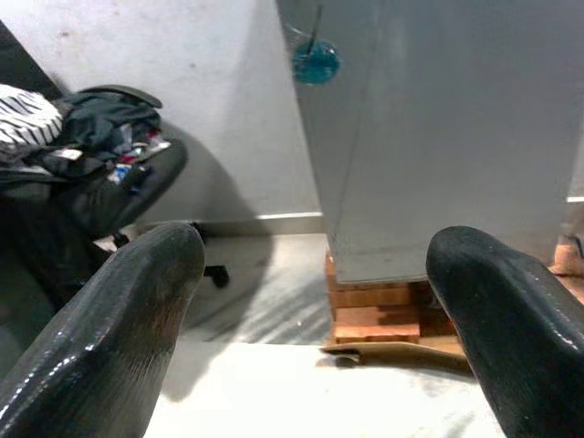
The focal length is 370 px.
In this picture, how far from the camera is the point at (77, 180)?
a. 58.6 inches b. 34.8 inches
b
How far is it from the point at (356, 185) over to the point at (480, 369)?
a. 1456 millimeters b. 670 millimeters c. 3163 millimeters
b
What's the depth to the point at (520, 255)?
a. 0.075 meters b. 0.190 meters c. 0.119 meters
a
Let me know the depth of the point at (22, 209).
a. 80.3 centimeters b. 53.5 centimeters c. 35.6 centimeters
a
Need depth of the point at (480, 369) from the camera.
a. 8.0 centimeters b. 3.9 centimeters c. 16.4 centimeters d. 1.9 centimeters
a
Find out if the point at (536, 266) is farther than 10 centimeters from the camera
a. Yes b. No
b
